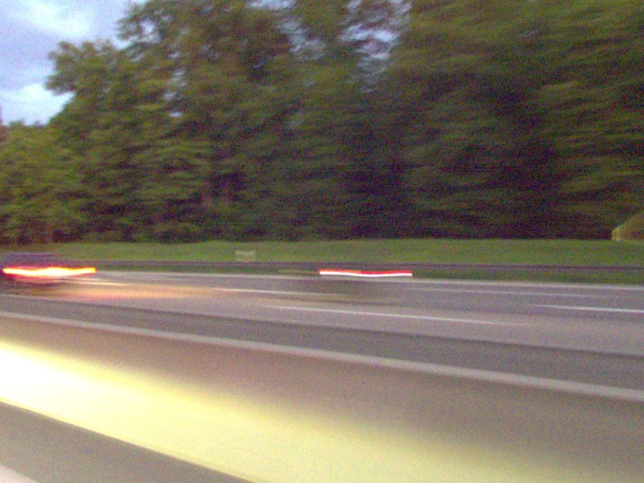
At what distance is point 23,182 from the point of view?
6335 centimetres

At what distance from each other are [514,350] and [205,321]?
6315mm

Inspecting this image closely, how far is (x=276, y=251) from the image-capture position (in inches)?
1694

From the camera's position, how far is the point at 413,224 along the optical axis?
1795 inches

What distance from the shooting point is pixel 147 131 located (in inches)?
2346

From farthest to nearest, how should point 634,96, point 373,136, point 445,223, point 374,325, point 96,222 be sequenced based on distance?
point 96,222
point 373,136
point 445,223
point 634,96
point 374,325

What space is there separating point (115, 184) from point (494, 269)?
51969mm

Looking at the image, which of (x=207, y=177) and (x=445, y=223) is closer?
(x=445, y=223)

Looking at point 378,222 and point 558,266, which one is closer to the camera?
point 558,266

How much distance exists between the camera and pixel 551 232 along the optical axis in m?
37.8

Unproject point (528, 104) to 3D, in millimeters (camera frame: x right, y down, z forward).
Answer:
(12401, -7992, 39215)

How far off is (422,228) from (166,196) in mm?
28389

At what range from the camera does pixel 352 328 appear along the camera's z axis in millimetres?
11744

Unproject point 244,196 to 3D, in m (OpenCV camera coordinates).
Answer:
(-7.84, -4.33, 63.42)

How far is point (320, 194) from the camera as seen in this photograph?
50.8m

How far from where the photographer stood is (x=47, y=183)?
196 feet

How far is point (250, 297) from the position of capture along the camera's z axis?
19.5 meters

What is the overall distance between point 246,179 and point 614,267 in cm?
5059

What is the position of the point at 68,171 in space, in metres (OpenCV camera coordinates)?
(-25.53, -6.83, 62.58)

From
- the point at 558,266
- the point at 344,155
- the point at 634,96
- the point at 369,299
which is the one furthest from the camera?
the point at 344,155

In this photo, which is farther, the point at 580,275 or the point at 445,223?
the point at 445,223

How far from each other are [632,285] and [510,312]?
36.4 ft

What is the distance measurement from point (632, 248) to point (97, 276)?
913 inches
